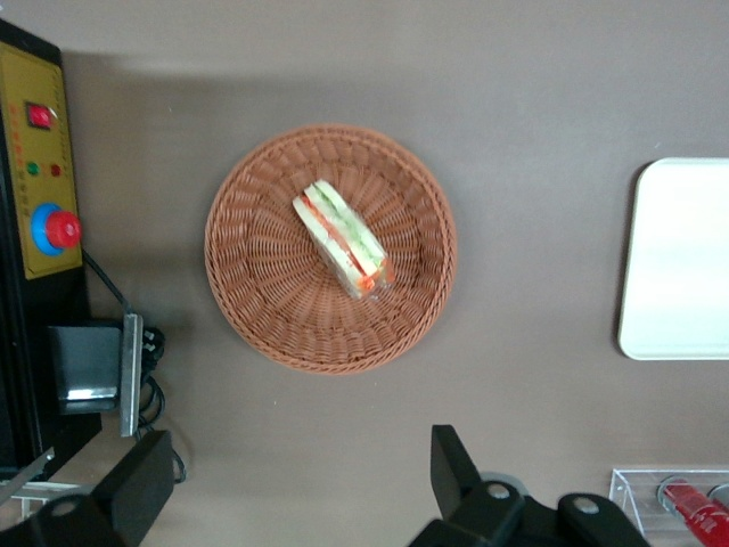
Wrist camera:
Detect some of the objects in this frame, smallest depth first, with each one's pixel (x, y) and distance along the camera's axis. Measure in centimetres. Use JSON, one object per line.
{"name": "wrapped sandwich", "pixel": [359, 261], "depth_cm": 44.9}
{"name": "black yellow control box", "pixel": [42, 277], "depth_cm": 48.1}
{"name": "round wicker basket", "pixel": [265, 274], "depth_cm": 55.9}
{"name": "white tray", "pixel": [676, 299], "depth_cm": 58.7}

